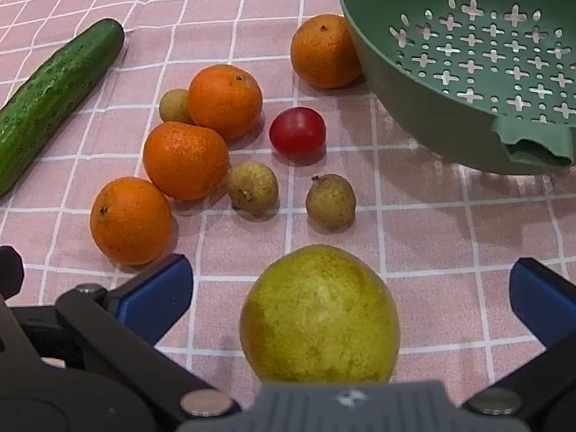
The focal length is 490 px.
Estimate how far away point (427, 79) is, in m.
0.307
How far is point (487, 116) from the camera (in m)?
0.188
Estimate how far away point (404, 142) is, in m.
0.280
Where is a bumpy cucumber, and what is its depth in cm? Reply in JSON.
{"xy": [18, 132], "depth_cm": 25.6}
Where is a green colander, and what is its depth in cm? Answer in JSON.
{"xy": [515, 40], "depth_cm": 32.9}
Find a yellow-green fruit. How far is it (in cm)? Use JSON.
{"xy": [318, 319], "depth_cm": 16.2}
